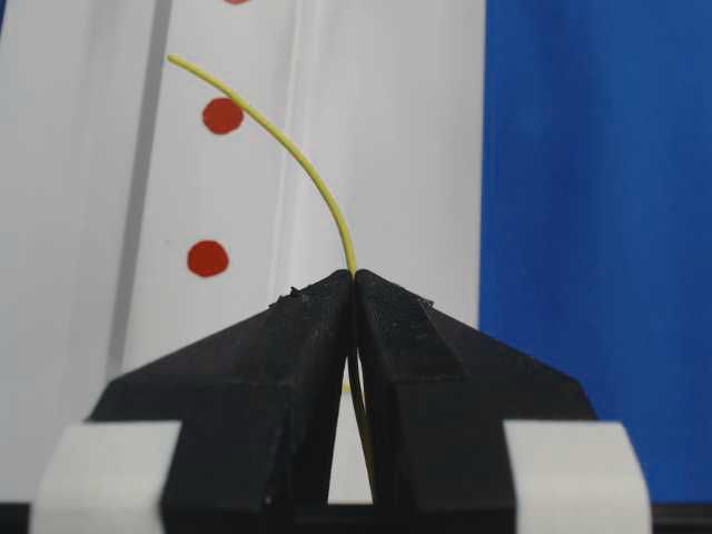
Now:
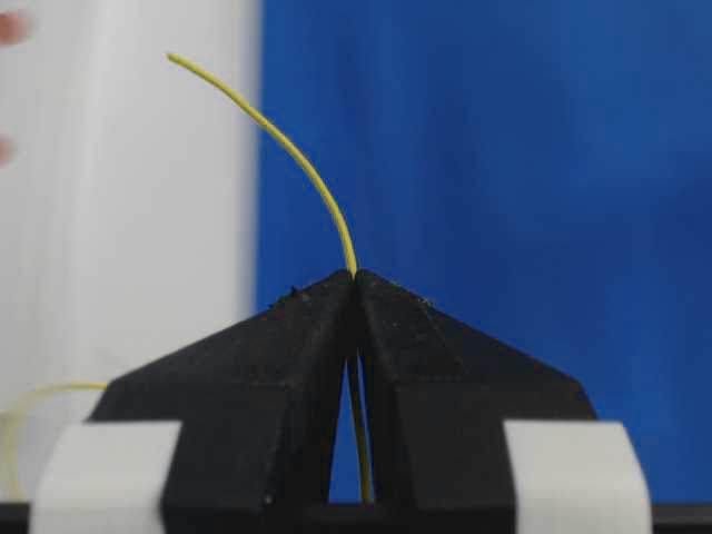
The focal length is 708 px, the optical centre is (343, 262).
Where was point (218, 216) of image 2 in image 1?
[454, 196]
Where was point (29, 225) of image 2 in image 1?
[271, 192]
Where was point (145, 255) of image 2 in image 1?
[376, 231]
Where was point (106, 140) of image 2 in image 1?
[343, 104]
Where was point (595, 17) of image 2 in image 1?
out of view
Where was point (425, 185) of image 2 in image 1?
[678, 183]
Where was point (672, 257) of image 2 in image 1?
out of view
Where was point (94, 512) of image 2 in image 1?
on the gripper
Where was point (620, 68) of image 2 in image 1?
out of view
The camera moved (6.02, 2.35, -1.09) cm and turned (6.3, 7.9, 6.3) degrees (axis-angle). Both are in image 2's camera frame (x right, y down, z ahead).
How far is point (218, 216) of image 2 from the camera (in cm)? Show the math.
Same point in image 1: (454, 196)
Lens distortion: small
With the camera's turn undone = (454, 196) rotated by (-6.3, -7.9, -6.3) degrees = (352, 268)
Shift in x = 352 - 218 = 134 px
Pixels from centre = 352 - 343 = 9 px
Depth = (focal length * move right - pixels from centre * move ahead) / shift = (708 * 6.02 - 9 * (-1.09)) / 134 = (4262.16 - (-9.81)) / 134 = 4271.97 / 134 = 31.9 cm
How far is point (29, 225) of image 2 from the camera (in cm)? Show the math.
Same point in image 1: (271, 192)
Lens distortion: small
With the camera's turn undone = (271, 192) rotated by (-6.3, -7.9, -6.3) degrees = (168, 283)
Shift in x = 168 - 29 = 139 px
Pixels from centre = 168 - 343 = -175 px
Depth = (focal length * move right - pixels from centre * move ahead) / shift = (708 * 6.02 - (-175) * (-1.09)) / 139 = (4262.16 - 190.75) / 139 = 4071.41 / 139 = 29.3 cm
